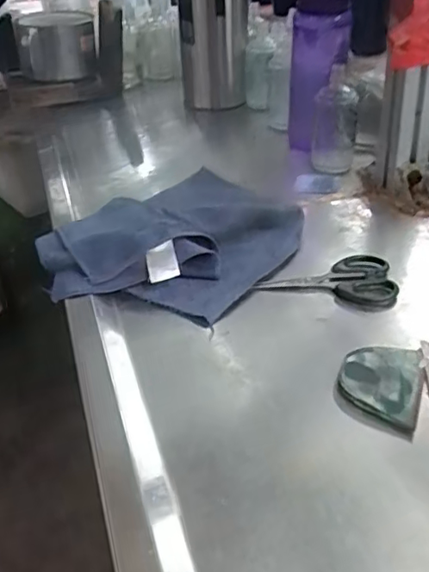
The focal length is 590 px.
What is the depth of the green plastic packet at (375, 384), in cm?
44.4
